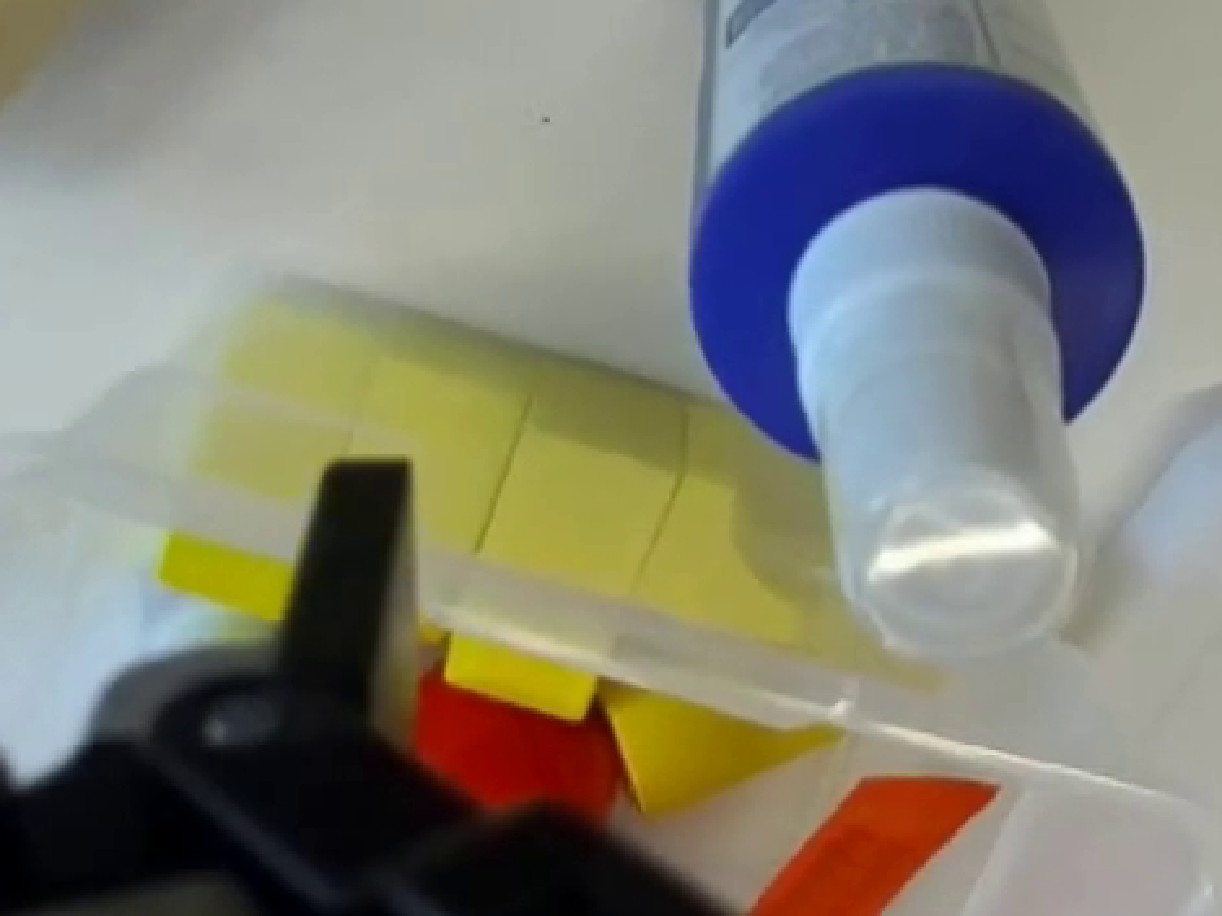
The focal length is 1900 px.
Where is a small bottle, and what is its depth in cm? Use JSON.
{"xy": [914, 221], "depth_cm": 20.0}
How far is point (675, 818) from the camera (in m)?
0.43
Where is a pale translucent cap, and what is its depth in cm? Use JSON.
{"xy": [924, 330], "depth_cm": 18.9}
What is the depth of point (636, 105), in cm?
35.7
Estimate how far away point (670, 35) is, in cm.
35.0
